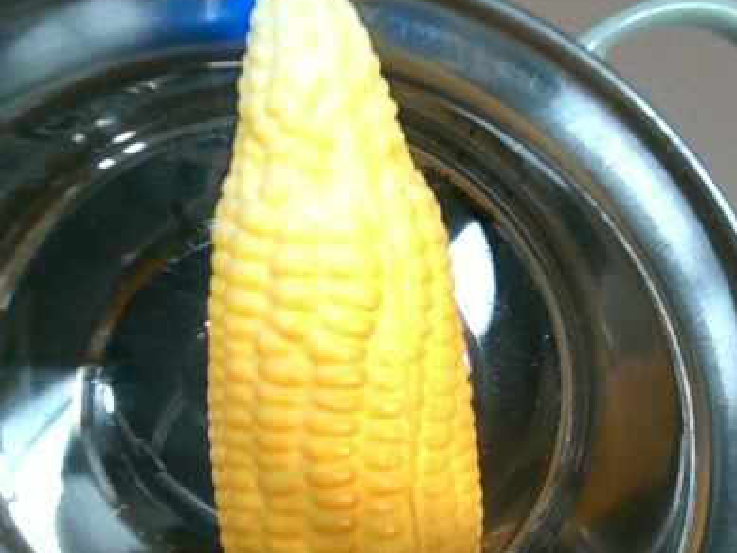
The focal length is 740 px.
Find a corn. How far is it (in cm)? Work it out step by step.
Pixel: (343, 428)
Edges: (206, 394), (469, 370)
Size in the image = sqrt((469 - 206)^2 + (394 - 370)^2) = 264 px
Real size ≈ 4.2 cm
Distance = focal length * real size / size in the image = 740 * 4.2 / 264 = 11.8 cm
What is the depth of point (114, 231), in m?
0.223
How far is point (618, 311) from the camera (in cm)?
19.2
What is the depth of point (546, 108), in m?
0.145
